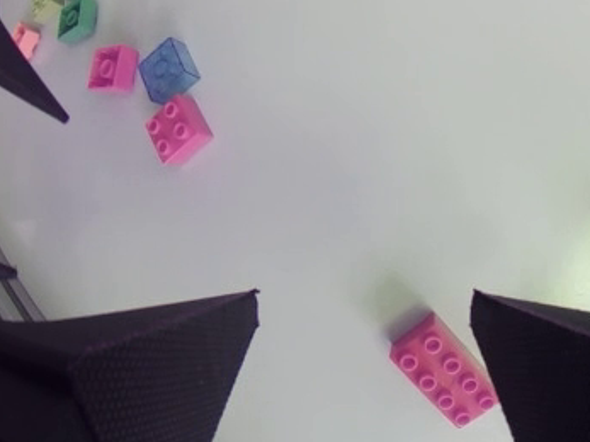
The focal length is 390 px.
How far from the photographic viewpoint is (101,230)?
274 mm

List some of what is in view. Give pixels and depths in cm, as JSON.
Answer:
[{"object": "large red brick", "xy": [439, 369], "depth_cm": 18.1}]

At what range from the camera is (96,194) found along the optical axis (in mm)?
274

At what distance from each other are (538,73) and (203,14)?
8.46 inches

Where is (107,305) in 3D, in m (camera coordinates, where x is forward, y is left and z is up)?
(0.280, 0.152, -0.067)

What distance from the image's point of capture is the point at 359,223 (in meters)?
0.21

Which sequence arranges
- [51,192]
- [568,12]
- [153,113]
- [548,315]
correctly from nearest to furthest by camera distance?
1. [548,315]
2. [568,12]
3. [153,113]
4. [51,192]

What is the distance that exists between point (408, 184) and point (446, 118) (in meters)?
0.04

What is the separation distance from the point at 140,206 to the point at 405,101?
0.19 m

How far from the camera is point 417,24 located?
188 millimetres

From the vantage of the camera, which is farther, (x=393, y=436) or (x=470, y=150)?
(x=393, y=436)

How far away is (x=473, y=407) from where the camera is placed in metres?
0.18

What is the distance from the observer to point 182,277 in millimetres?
251

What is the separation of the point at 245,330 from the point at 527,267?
155 mm

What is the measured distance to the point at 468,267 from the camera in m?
0.19

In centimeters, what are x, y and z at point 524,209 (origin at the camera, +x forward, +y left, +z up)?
(17.8, -12.0, 0.5)

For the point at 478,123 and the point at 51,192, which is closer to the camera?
the point at 478,123

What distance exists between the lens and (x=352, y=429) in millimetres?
221
